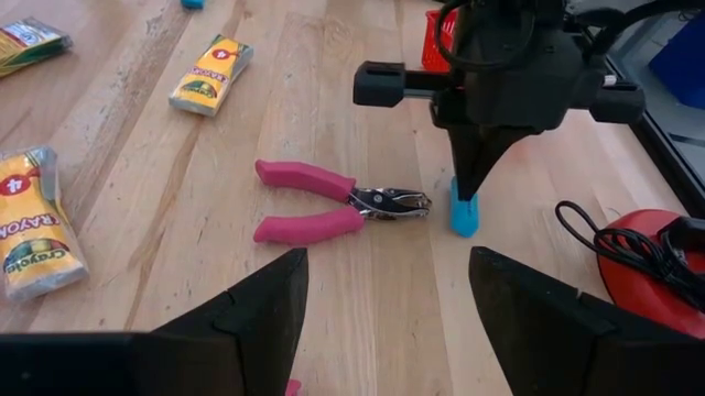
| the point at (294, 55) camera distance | 37.2 cm |
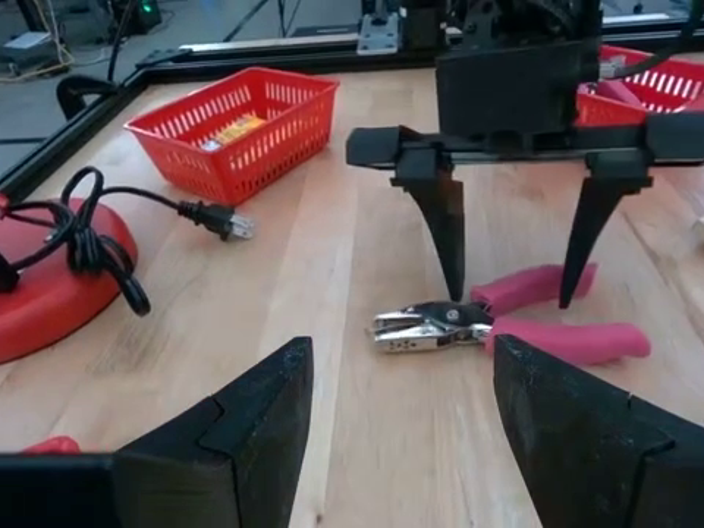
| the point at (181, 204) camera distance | 34.8 cm |
